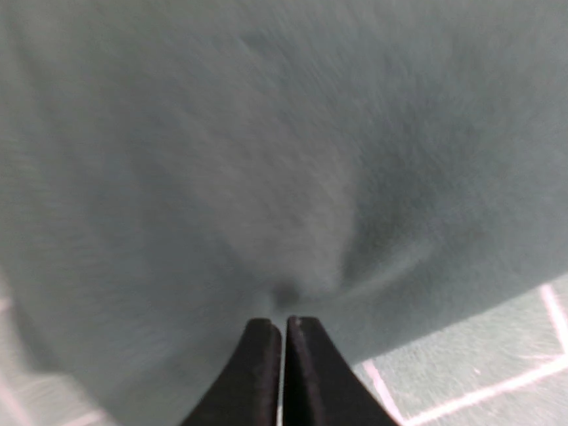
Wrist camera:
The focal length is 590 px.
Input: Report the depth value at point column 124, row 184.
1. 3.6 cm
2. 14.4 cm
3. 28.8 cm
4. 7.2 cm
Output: 2.
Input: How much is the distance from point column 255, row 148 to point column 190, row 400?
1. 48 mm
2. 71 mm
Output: 2.
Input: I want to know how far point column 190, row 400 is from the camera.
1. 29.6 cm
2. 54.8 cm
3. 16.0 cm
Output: 3.
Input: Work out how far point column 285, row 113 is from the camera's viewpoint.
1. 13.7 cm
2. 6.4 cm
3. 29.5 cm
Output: 1.
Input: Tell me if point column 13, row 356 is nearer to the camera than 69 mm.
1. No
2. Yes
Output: 1.
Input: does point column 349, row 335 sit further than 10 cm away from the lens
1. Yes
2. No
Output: 1.
